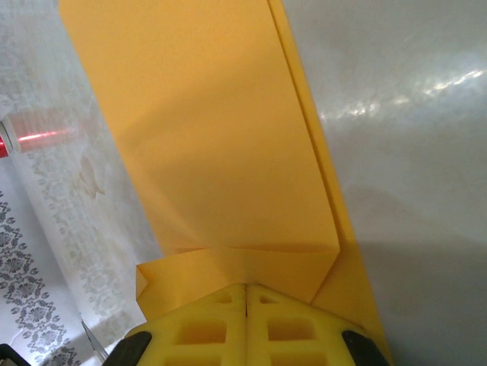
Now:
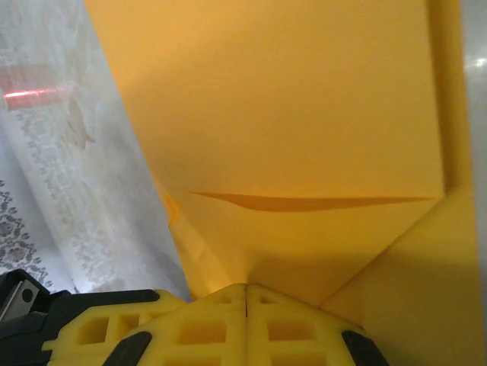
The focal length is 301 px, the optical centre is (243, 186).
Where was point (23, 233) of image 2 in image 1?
[32, 268]
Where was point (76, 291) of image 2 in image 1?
[83, 325]
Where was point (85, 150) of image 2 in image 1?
[95, 199]
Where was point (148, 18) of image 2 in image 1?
[149, 111]
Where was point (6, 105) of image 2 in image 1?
[19, 148]
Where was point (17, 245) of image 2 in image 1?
[26, 281]
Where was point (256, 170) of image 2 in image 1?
[239, 237]
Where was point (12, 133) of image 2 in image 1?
[24, 173]
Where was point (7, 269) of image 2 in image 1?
[16, 305]
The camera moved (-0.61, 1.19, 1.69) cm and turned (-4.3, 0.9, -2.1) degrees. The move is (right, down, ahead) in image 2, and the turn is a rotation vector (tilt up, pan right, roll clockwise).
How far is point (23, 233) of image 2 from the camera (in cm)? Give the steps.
Match in image 1: (32, 268)
Lens distortion: small
Without the rotation = (32, 268) rotated by (4.3, -0.9, 2.1) degrees = (26, 237)
Shift in y = 237 − 233 = 4 px, too small to triangulate
Depth ≈ 62.0 cm
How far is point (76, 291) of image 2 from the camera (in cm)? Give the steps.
Match in image 1: (83, 325)
Lens distortion: small
Without the rotation = (83, 325) rotated by (4.3, -0.9, 2.1) degrees = (77, 294)
Shift in y = 294 − 291 = 3 px, too small to triangulate
Depth ≈ 67.2 cm
